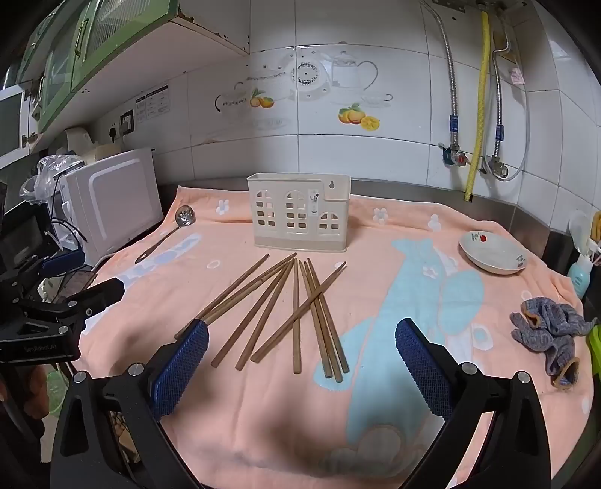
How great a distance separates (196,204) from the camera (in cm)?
62.1

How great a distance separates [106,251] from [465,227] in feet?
2.98

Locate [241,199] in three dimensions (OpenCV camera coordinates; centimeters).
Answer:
(-15.7, -15.2, 59.3)

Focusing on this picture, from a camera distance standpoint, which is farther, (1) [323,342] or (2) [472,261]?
(2) [472,261]

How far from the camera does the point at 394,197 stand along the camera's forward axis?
519 mm

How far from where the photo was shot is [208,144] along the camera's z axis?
22.49 inches

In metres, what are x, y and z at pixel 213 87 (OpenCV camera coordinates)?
(-0.238, -0.465, 0.481)

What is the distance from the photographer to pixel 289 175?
1.467 ft

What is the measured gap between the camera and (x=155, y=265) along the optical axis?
0.42 meters

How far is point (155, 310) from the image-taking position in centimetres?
30.2

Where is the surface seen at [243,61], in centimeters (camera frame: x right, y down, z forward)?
(-14.6, -50.7, 43.3)

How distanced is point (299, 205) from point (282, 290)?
0.16 metres

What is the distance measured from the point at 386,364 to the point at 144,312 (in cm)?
35.0

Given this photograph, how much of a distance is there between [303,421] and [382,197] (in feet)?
1.64

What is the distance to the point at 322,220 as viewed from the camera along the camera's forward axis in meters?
0.42

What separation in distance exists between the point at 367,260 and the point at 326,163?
0.895 feet

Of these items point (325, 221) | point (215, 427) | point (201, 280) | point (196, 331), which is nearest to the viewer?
point (196, 331)

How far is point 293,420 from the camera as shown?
0.18 metres

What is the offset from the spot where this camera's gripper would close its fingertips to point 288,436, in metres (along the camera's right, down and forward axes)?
(-0.012, 0.126, 0.033)

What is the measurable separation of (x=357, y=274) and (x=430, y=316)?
0.15m

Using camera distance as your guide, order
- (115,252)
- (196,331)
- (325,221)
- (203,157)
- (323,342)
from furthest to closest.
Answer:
(203,157), (115,252), (325,221), (323,342), (196,331)

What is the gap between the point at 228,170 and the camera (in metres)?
0.60

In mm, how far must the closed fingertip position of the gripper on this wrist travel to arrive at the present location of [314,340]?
152

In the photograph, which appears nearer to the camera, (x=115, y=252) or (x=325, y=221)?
(x=325, y=221)

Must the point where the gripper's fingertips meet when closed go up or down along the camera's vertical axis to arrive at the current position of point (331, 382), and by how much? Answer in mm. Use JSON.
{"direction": "down", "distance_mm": 95}

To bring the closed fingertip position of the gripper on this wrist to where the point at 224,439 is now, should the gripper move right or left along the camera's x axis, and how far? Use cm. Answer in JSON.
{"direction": "left", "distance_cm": 7.1}

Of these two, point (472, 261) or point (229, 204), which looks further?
point (229, 204)
